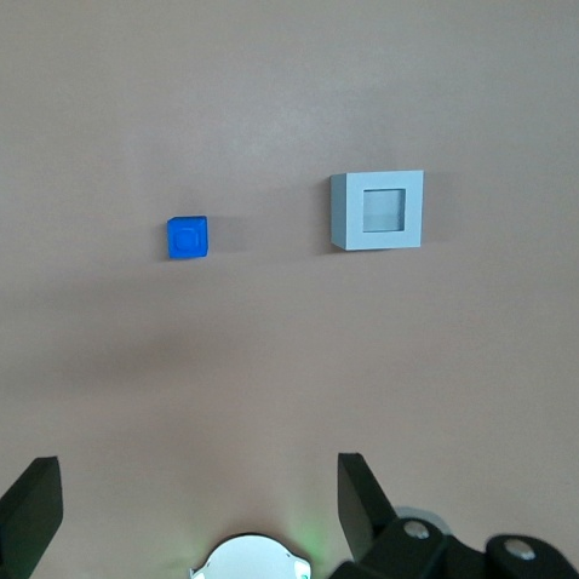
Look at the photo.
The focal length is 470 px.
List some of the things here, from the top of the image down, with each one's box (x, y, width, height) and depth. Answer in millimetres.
1. blue cube: [331, 171, 93, 80]; 556 mm
2. blue cube: [167, 216, 41, 43]; 559 mm

